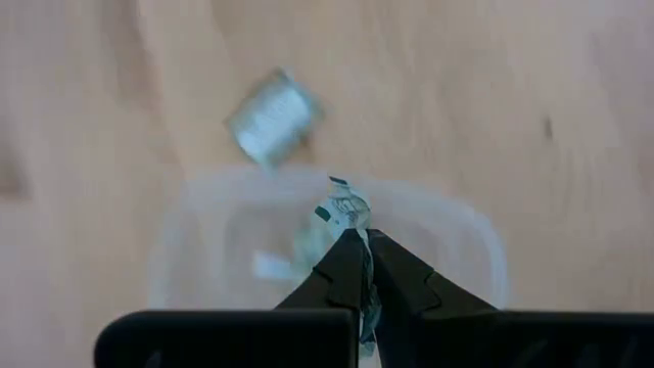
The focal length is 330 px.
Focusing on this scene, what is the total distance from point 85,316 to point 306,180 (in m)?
0.143

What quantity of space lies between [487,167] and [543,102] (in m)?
0.044

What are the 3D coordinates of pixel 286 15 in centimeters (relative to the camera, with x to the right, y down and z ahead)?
(-2.3, -9.4, 18.2)

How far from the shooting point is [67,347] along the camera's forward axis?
0.180 meters

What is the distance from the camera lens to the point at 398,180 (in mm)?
173

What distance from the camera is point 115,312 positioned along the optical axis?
0.179 m

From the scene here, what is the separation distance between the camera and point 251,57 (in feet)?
0.598

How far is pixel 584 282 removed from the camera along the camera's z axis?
16.4 centimetres

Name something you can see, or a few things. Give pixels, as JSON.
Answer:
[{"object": "crumpled sachet", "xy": [345, 209]}]

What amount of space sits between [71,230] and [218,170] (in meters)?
0.091

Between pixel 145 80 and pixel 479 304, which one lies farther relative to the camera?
pixel 145 80

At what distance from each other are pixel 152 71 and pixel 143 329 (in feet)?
0.621

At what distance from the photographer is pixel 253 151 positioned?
0.578ft

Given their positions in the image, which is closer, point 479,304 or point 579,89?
point 479,304

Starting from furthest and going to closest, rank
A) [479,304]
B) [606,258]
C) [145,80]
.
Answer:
[145,80] > [606,258] > [479,304]

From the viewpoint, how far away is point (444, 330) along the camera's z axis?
4.9 cm

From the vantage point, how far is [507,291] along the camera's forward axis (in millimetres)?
166

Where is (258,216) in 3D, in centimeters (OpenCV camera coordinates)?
(-3.8, 1.6, 17.7)
